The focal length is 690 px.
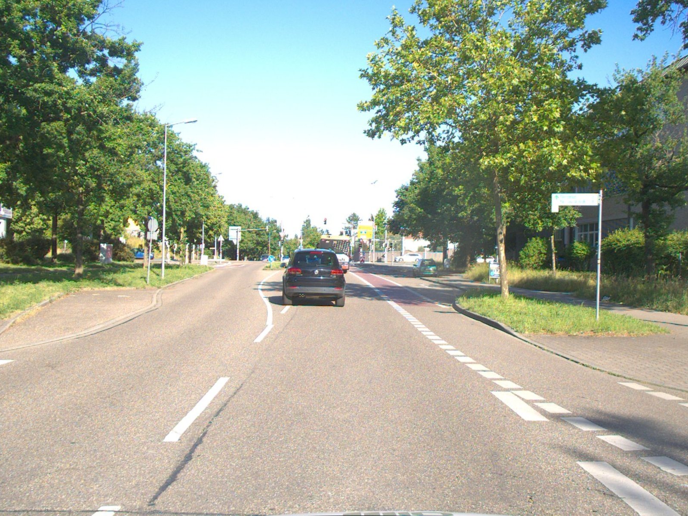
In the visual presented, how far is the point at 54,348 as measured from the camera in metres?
11.6

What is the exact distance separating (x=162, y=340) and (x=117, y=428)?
6.36 metres

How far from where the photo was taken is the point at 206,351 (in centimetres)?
1104

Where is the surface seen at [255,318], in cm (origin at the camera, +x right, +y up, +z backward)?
(-213, -138, -1673)

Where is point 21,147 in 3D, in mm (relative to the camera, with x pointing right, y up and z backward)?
(-10807, 3538, -23568)

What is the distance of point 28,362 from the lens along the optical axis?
32.7ft

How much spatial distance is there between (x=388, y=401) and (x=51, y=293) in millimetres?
18325

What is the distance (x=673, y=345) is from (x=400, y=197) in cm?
6284

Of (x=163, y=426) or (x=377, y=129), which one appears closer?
(x=163, y=426)

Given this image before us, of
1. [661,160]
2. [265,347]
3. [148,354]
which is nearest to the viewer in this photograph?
[148,354]

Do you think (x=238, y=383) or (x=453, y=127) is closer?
(x=238, y=383)

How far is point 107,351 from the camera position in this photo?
437 inches

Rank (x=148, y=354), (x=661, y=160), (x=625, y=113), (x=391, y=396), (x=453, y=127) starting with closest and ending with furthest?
(x=391, y=396) < (x=148, y=354) < (x=625, y=113) < (x=453, y=127) < (x=661, y=160)

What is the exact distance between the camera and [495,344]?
501 inches

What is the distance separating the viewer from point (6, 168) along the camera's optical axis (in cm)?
2027

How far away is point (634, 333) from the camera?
45.7 feet

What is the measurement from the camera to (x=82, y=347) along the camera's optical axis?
11.6 m

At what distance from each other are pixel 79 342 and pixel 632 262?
27.9 m

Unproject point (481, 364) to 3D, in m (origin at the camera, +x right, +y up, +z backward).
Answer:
(2.05, -1.51, -10.31)

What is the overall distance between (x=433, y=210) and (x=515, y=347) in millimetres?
48290

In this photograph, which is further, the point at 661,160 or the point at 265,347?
the point at 661,160

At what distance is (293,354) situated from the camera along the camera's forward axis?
10.8 metres

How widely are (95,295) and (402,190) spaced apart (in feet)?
168
